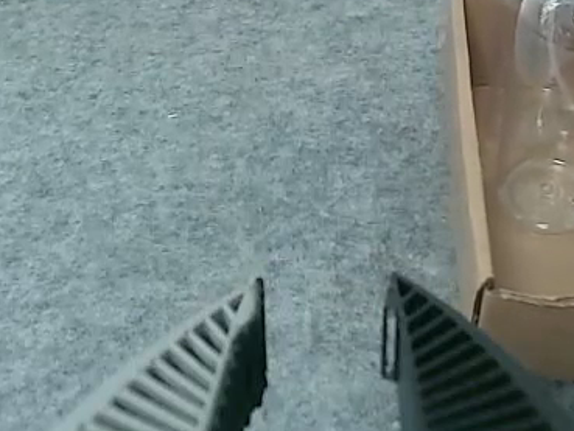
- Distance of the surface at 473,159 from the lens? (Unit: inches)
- 8.8in, roughly.
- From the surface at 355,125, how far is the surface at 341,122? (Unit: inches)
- Straight line: 0.3in.
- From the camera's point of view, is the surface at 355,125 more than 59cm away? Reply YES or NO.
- NO.
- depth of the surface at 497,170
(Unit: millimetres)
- About 298mm.
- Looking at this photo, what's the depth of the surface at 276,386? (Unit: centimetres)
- About 24.3cm from the camera.
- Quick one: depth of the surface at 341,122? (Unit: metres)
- The camera is 0.335m from the surface at 341,122.
